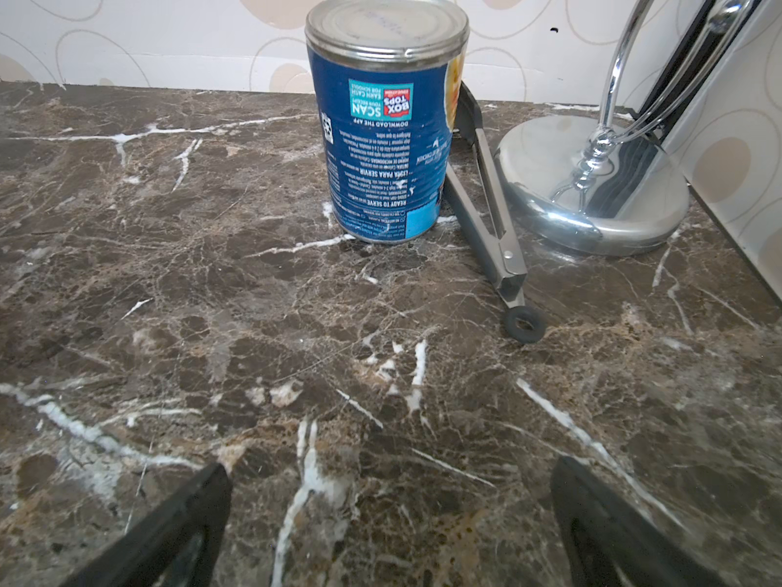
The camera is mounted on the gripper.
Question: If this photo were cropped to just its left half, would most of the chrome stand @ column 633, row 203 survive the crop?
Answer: No.

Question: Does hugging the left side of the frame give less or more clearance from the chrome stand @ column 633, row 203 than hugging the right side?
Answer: More.

